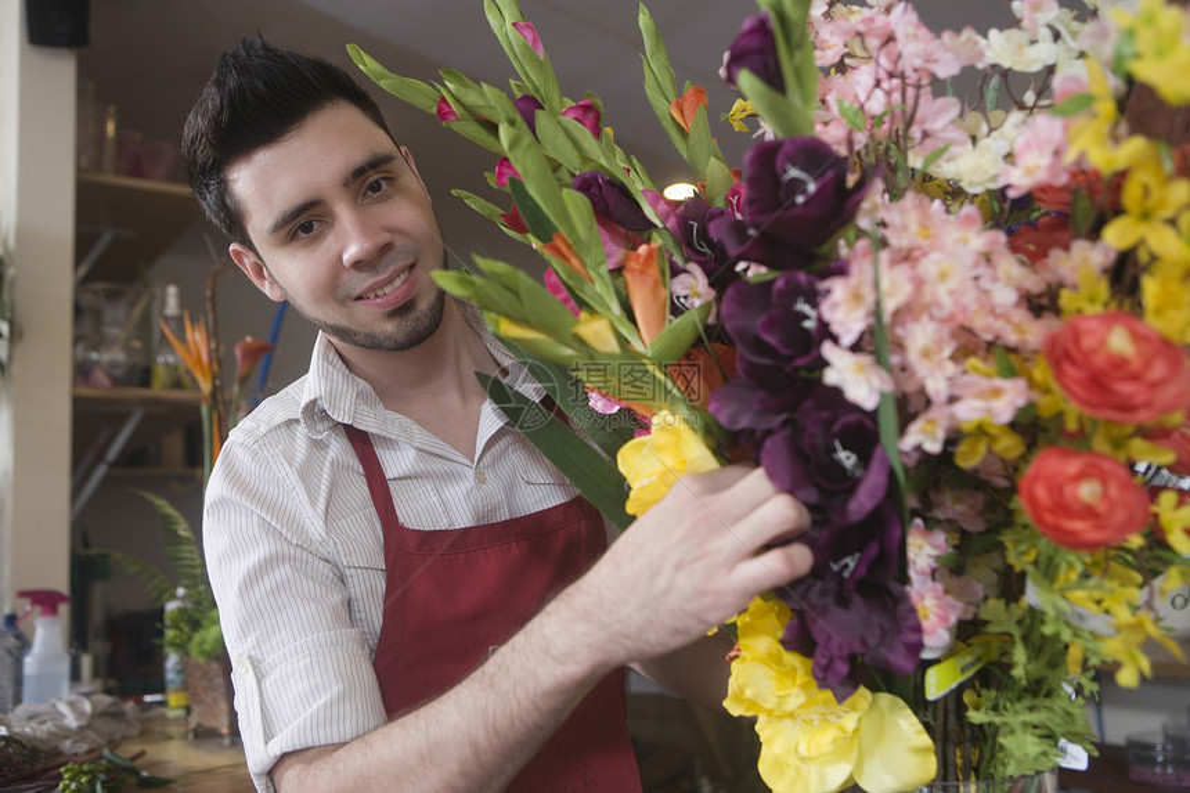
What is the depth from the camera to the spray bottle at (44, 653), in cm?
157.7
